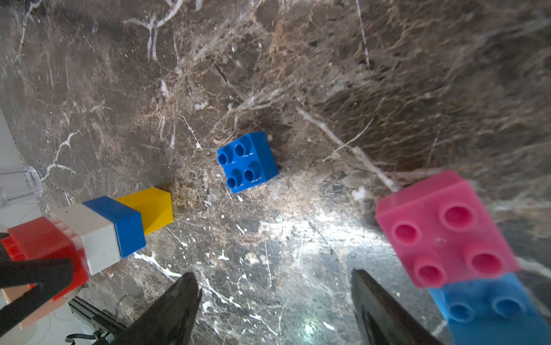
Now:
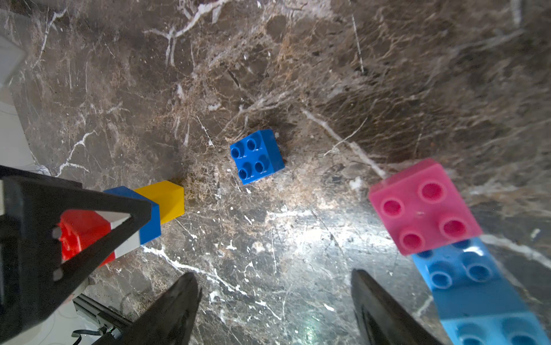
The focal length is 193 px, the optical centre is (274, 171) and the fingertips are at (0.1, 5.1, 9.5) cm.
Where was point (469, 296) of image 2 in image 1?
[493, 332]
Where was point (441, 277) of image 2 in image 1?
[461, 309]
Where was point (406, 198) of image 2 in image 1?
[424, 223]
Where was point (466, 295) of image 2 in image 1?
[489, 331]
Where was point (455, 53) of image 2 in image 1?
[482, 41]
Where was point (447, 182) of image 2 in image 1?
[478, 205]
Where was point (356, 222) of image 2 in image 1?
[359, 236]
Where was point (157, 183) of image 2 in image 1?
[142, 190]
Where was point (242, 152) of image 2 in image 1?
[231, 158]
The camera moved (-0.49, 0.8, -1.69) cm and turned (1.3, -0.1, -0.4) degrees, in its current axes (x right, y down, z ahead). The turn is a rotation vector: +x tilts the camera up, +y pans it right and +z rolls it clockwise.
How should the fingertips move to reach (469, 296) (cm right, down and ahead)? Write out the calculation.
Same point in image 1: (493, 332)
Lens distortion: small
Without the rotation = (493, 332) rotated by (-1.3, 0.1, 0.4) degrees = (497, 341)
Disparity in y = 341 - 296 = 45 px
Pixels from centre = 341 - 171 = 170 px
Depth = (focal length × move down - pixels from centre × move ahead) / disparity = (193 × 0.8 - 170 × (-1.69)) / 45 = (154.4 - (-287.3)) / 45 = 441.7 / 45 = 9.8 cm
Right of the camera ≈ 9.9 cm
Down from the camera ≈ 5.9 cm
Offset = (right, down, depth) - fingertips = (9.9, 5.9, 9.8) - (0.1, 5.1, 9.5) = (9.8, 0.8, 0.3) cm
If I closed now, would that point be between the fingertips? no
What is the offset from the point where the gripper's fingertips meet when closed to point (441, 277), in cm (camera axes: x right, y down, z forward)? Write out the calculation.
Same point in image 1: (461, 309)
Lens distortion: small
Without the rotation = (461, 309) rotated by (-1.3, 0.1, 0.4) degrees = (464, 317)
Disparity in y = 317 - 277 = 40 px
Pixels from centre = 317 - 171 = 146 px
Depth = (focal length × move down - pixels from centre × move ahead) / disparity = (193 × 0.8 - 146 × (-1.69)) / 40 = (154.4 - (-246.74)) / 40 = 401.14 / 40 = 10.0 cm
Right of the camera ≈ 8.7 cm
Down from the camera ≈ 5.1 cm
Offset = (right, down, depth) - fingertips = (8.7, 5.1, 10.0) - (0.1, 5.1, 9.5) = (8.6, 0.0, 0.5) cm
If I closed now, would that point be between the fingertips? no
